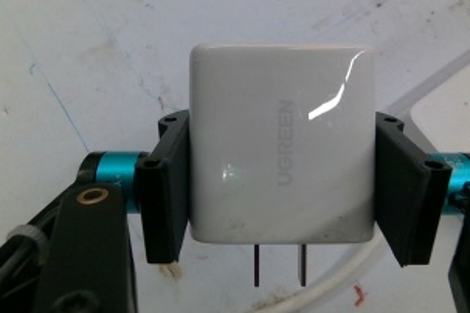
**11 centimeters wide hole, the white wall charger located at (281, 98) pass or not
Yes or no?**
Yes

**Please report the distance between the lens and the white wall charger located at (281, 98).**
I'd estimate 0.090 meters.

